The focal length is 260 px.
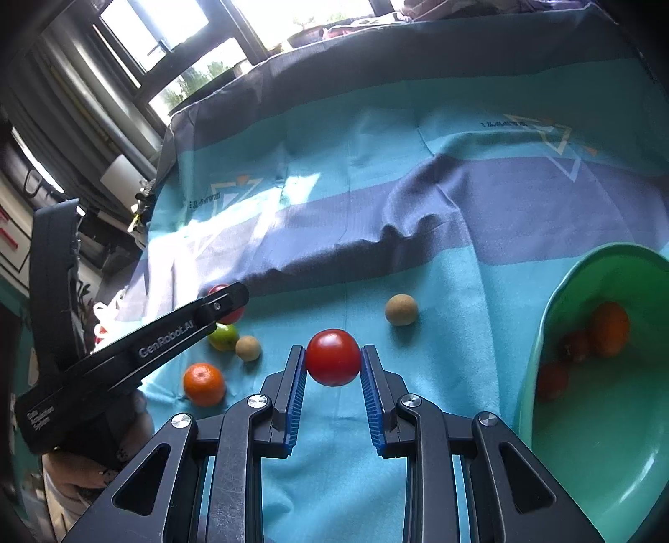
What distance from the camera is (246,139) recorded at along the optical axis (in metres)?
0.453

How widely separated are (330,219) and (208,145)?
0.404 m

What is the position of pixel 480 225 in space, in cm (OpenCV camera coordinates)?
(14.5, -6.0, 22.1)

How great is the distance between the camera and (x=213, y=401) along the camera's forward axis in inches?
8.55

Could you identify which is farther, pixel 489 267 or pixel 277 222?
pixel 277 222

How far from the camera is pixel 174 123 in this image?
1.518ft

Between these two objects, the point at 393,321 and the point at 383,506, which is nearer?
the point at 383,506

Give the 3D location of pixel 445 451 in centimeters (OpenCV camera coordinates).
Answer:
(3.1, 4.5, 5.5)

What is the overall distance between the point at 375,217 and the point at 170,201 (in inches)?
19.92

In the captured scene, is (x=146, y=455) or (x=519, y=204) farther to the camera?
(x=519, y=204)

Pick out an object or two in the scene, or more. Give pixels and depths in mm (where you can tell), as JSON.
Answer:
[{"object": "teal striped cloth", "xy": [418, 233], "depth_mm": 211}, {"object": "green plastic bowl", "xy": [593, 455]}]

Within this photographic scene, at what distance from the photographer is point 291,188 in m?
0.379

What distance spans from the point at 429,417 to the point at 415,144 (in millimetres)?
374

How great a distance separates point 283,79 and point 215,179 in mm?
262

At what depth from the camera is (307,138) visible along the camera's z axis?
415 mm

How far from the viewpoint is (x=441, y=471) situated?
1.91 inches

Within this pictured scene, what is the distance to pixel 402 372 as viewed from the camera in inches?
7.39

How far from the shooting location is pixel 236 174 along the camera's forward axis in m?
0.473
